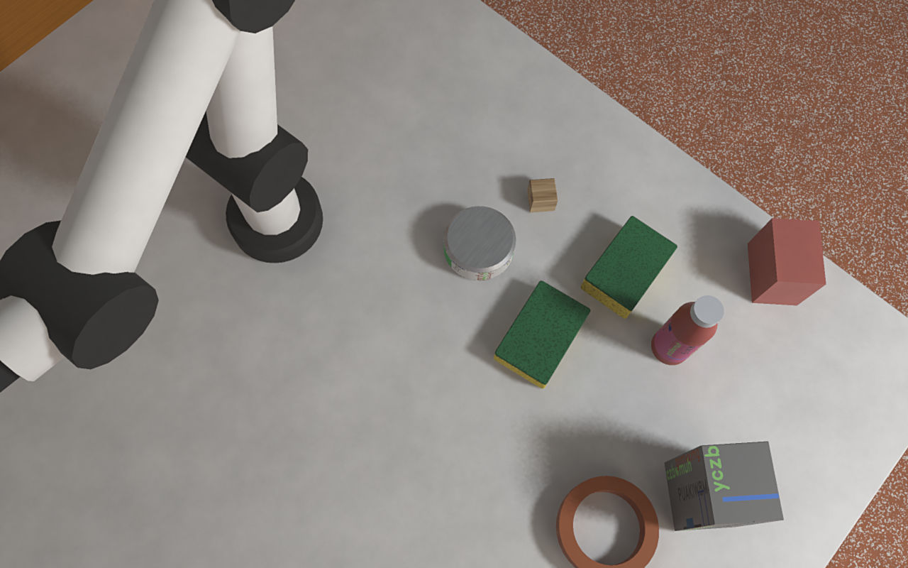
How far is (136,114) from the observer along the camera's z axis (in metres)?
0.596

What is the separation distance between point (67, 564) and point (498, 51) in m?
0.794

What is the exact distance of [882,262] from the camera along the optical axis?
1873mm

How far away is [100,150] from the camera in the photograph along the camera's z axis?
60.6 centimetres

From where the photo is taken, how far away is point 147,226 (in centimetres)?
63.4

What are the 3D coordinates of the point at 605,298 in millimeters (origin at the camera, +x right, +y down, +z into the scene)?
(176, 17, 926)

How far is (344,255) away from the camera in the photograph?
960mm

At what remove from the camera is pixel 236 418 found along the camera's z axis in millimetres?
891

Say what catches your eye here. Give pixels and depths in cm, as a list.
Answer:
- bottle (687, 330): 82.3 cm
- block (786, 262): 88.7 cm

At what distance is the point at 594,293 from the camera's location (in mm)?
936

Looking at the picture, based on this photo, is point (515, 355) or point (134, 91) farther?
point (515, 355)

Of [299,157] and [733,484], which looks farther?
[299,157]

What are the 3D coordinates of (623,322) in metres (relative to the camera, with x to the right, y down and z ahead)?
(0.199, 0.046, 0.939)

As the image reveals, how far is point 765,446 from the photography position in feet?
2.501

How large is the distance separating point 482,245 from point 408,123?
8.12 inches

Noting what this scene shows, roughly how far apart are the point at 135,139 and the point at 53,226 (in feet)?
0.361

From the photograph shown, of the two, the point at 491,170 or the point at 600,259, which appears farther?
the point at 491,170

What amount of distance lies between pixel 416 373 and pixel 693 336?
0.308 m
